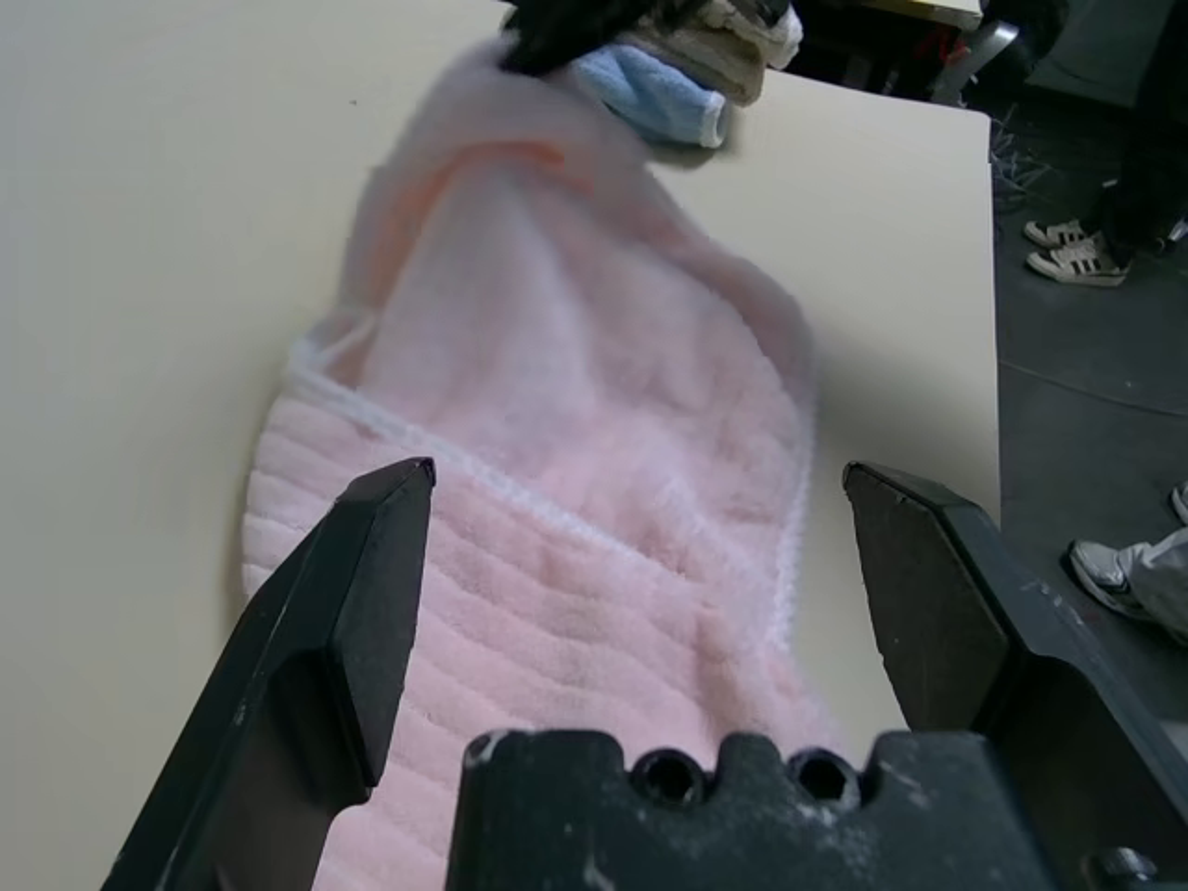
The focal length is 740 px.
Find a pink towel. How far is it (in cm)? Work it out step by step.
Pixel: (600, 375)
Opposite edges: (252, 477), (810, 452)
Apparent size = √((810 − 252)² + (477 − 452)²) = 559 px
Actual size ≈ 20.5 cm
Depth = focal length × actual size / apparent size = 740 × 20.5 / 559 = 27.1 cm
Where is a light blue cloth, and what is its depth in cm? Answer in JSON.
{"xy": [645, 91], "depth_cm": 47.5}
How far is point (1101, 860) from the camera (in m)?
0.060
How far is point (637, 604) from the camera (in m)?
0.227
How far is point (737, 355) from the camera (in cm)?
32.6
